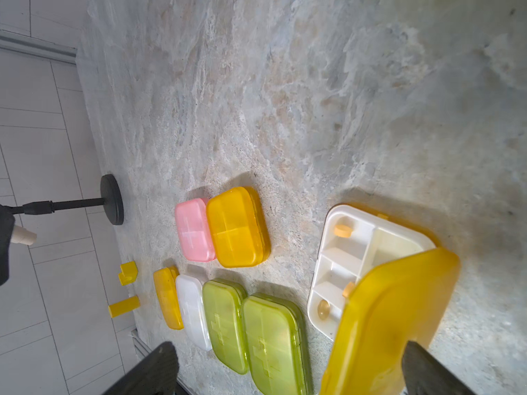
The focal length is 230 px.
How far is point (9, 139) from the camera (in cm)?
57.0
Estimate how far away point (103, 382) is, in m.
0.683
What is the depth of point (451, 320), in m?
0.131
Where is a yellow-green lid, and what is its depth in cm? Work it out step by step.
Location: (223, 294)
Edge pixels: (224, 279), (225, 364)
Size in the image = √((225 − 224)² + (364 − 279)²) = 85 px
Real size ≈ 9.9 cm
Distance = focal length × real size / size in the image = 230 × 9.9 / 85 = 26.8 cm
